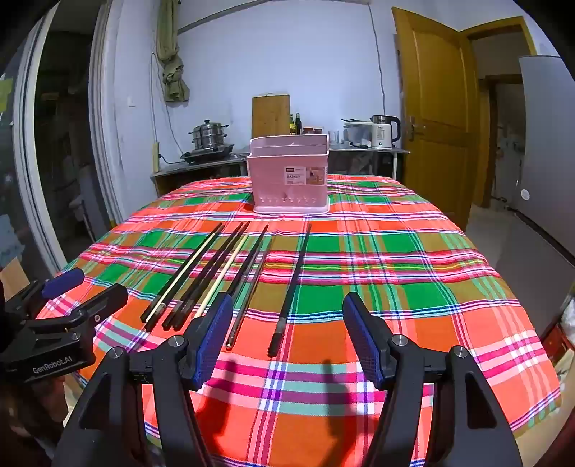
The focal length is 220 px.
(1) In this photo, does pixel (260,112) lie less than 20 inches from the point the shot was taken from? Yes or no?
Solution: No.
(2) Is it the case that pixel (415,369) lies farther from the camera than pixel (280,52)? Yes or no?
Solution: No.
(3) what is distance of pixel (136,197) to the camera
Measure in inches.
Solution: 49.2
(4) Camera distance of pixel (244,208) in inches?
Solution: 17.4
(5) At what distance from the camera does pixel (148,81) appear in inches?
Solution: 42.7
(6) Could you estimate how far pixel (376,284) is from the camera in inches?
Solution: 8.6
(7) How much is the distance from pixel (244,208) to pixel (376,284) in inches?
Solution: 12.2
